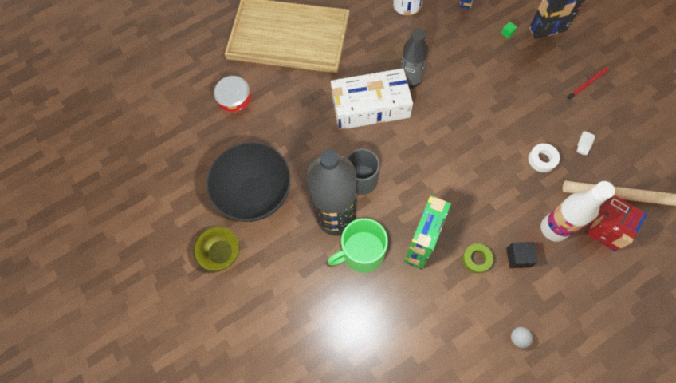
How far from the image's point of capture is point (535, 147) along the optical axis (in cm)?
111.6

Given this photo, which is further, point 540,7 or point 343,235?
point 540,7

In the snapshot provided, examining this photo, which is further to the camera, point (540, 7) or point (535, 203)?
point (540, 7)

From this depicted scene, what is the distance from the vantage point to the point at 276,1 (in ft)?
4.22

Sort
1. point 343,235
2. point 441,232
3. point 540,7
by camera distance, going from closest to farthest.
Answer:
point 343,235 < point 441,232 < point 540,7

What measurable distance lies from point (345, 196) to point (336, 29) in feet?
1.91

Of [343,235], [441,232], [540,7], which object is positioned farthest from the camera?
[540,7]

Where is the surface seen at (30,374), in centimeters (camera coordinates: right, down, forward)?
(-61.8, 36.8, 99.7)

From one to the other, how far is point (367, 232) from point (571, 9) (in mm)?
715

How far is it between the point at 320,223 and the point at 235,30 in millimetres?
577

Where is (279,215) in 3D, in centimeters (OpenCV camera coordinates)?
(-13.0, 5.4, 109.9)

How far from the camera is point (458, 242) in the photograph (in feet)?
3.49

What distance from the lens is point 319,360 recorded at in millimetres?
988

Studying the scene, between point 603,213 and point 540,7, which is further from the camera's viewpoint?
point 540,7

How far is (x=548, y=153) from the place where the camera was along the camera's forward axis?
3.680 feet

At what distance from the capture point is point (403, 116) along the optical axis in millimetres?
1166

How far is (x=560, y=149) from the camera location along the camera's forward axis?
1133 mm

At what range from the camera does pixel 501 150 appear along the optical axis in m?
1.14

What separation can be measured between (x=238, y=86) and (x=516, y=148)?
2.184 ft

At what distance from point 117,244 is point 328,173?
55.8 centimetres

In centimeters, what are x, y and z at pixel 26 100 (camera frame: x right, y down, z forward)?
(-77.1, -22.6, 122.9)

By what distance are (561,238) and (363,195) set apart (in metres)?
0.43

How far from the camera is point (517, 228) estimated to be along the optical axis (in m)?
1.07
